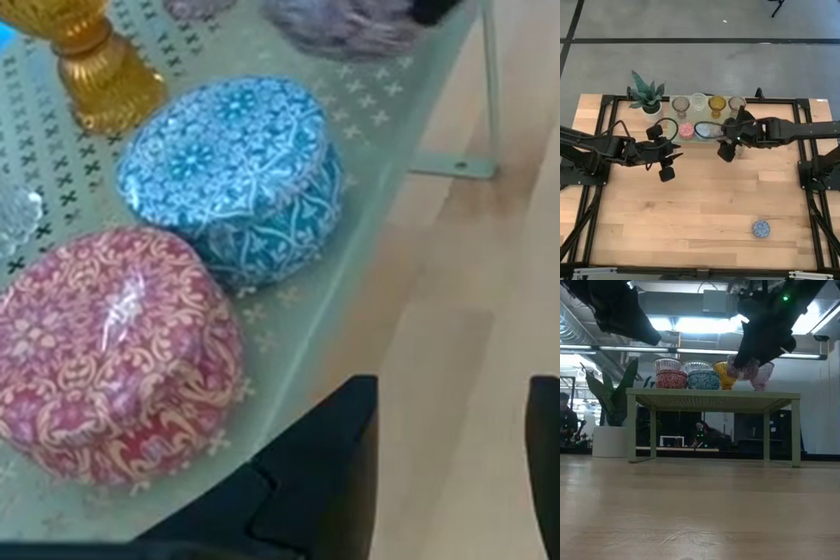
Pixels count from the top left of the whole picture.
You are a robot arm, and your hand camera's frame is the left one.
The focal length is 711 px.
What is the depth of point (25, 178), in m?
0.274
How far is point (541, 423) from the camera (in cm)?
9.6
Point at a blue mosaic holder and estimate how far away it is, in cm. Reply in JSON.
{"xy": [226, 166], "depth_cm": 19.3}
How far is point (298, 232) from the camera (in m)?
0.202
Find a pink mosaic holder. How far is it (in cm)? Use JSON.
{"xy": [105, 355], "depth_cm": 16.3}
